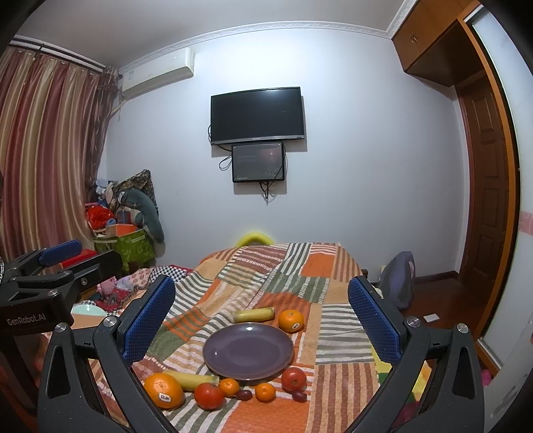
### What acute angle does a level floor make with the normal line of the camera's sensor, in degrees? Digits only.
12

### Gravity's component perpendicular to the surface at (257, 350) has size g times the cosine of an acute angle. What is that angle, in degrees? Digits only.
6

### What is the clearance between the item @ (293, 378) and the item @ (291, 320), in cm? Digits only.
14.7

